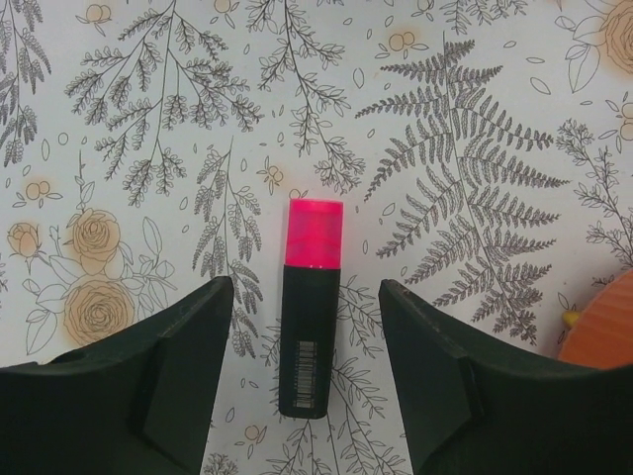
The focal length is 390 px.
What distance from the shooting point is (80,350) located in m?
0.080

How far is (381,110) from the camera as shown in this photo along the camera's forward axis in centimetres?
19.8

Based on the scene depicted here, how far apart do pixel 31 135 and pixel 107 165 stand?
4.6 cm

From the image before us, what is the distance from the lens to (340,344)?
0.196 metres

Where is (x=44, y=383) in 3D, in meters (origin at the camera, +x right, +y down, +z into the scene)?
(-0.031, 0.017, 0.045)

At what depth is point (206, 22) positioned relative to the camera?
203mm

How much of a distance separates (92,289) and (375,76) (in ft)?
0.604

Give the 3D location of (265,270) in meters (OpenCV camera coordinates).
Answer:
(-0.022, 0.015, 0.199)

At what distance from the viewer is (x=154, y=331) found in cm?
9.1

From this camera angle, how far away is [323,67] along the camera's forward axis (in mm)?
200

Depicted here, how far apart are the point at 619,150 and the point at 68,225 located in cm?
28.6

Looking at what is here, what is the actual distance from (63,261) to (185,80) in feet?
0.377

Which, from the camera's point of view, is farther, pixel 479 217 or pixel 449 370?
pixel 479 217

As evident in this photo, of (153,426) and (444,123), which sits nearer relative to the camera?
(153,426)

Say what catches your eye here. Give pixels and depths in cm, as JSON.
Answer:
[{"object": "pink-and-black highlighter", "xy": [309, 336], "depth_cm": 18.2}]

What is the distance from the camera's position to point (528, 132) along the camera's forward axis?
0.195 m

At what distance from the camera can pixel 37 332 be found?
203 mm
